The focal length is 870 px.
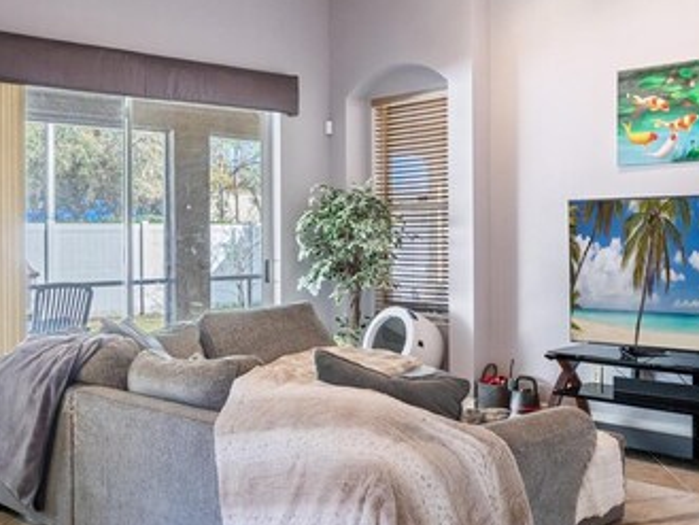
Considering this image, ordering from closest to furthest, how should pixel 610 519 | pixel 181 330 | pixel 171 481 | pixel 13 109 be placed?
1. pixel 171 481
2. pixel 610 519
3. pixel 181 330
4. pixel 13 109

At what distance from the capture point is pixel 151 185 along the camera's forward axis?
19.9ft

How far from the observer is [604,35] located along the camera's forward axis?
519 centimetres

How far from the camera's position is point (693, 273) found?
4402 millimetres

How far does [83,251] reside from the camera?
5716mm

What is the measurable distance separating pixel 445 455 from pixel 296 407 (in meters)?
0.46

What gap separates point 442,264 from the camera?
20.6 ft

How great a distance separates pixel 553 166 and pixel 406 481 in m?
3.68

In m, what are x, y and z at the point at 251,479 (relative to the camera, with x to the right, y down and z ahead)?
(-0.27, 0.61, 2.48)

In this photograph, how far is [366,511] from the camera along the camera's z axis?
216 cm

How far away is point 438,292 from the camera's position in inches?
250

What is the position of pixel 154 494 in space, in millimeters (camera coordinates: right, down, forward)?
(-639, 763, 2955)

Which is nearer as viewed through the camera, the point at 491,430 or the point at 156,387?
the point at 491,430

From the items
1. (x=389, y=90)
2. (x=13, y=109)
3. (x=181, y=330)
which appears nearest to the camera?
(x=181, y=330)

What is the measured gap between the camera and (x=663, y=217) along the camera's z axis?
4512 millimetres

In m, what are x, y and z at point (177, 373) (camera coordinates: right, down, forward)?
(-0.58, 0.37, 3.02)

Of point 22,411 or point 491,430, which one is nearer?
point 491,430

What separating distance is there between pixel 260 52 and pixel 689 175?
3.29 metres

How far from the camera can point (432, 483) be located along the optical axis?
2.23m

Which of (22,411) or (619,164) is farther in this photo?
(619,164)

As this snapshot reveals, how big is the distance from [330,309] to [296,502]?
4529mm

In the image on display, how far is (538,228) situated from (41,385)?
3.29m

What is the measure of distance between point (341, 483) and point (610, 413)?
11.4ft
